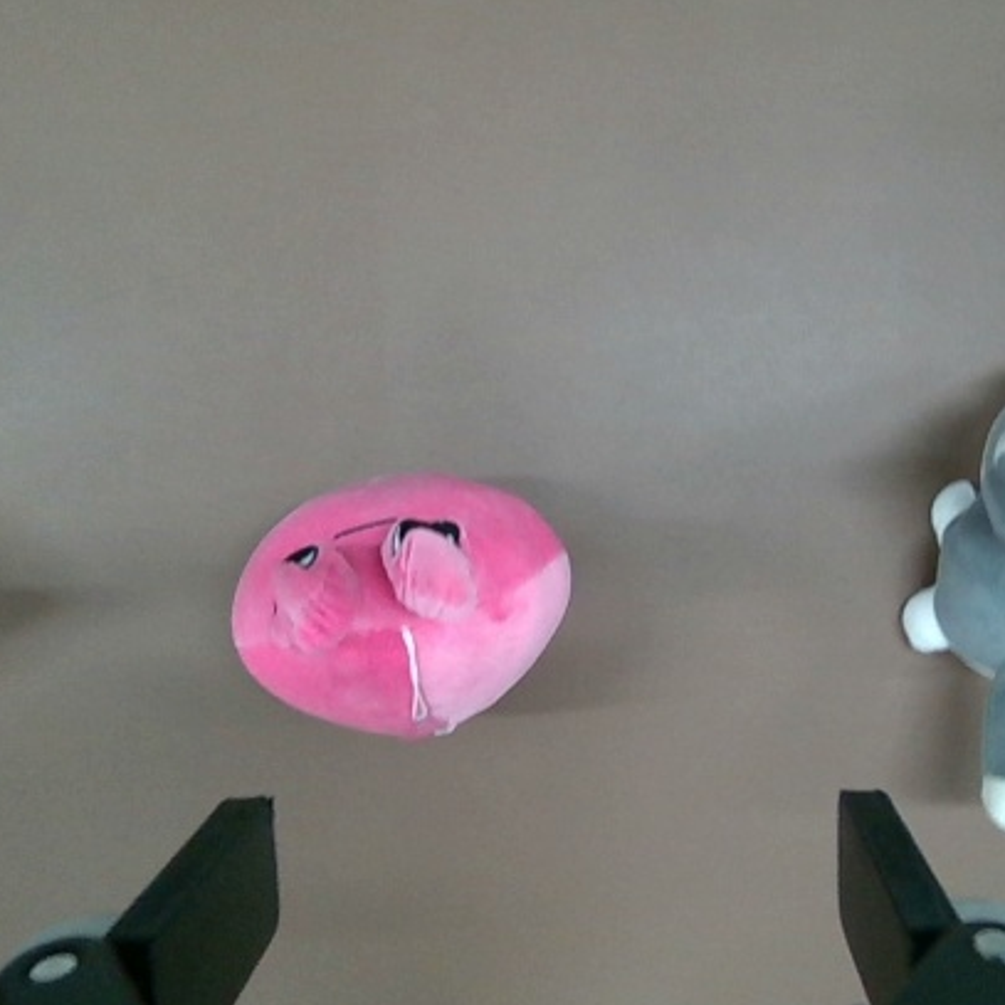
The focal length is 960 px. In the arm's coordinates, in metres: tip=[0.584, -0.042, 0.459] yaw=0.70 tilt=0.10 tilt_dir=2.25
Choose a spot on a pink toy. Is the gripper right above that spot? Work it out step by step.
Pink toy: at (403, 596)
Where the gripper would land: (597, 542)
Offset right in the picture: about -0.089 m
Offset up in the picture: about -0.006 m
Picture right, in the arm's axes = (cos(yaw), sin(yaw)) = (cos(0.70), sin(0.70)) = (0.765, 0.644)
Picture up, in the arm's axes = (-sin(yaw), cos(yaw)) = (-0.644, 0.765)
Move = offset right * picture right + offset up * picture up = -0.089 * (0.765, 0.644) + (-0.006) * (-0.644, 0.765) = (-0.064, -0.062) m
New position = tip + move = (0.584, -0.042) + (-0.064, -0.062) = (0.520, -0.104) m
Length of the move = sqrt((-0.064)^2 + (-0.062)^2) = 0.089 m
Lined up (within 0.02 m)? 0.089 >= 0.02, so no
